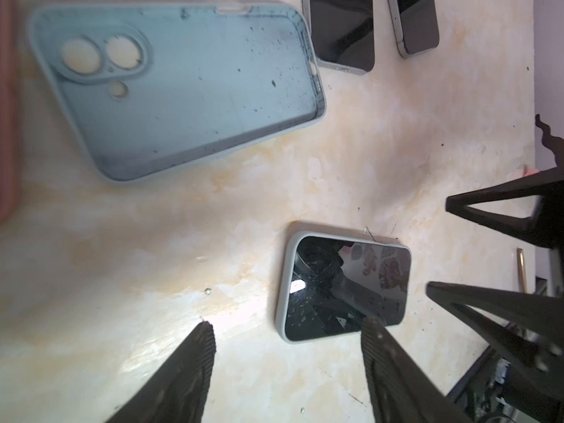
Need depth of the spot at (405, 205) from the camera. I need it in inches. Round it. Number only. 10
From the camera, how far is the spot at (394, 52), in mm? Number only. 225
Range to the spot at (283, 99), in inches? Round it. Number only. 6
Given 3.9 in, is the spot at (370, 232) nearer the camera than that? No
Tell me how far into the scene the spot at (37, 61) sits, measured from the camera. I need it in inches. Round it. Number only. 4
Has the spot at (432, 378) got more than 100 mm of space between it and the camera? Yes
